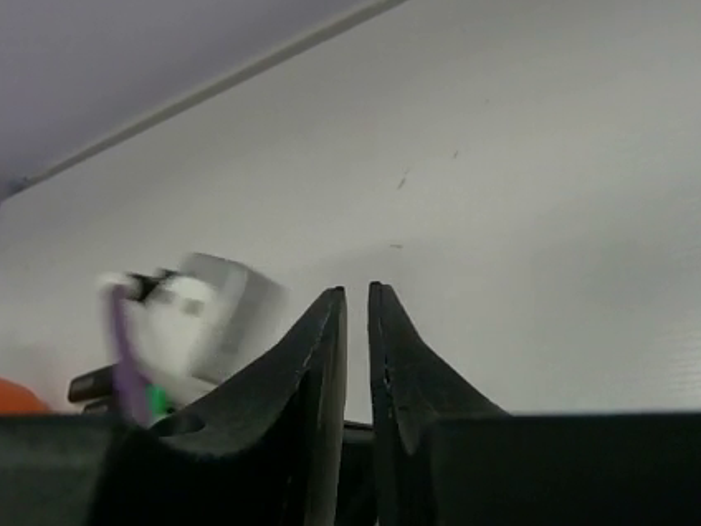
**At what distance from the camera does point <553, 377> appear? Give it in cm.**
35.2

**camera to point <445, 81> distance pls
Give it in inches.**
19.3

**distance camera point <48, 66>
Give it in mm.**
742

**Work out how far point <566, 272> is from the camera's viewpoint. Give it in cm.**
37.0

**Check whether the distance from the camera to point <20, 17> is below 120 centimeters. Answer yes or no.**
Yes

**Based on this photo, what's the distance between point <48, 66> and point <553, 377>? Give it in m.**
0.662

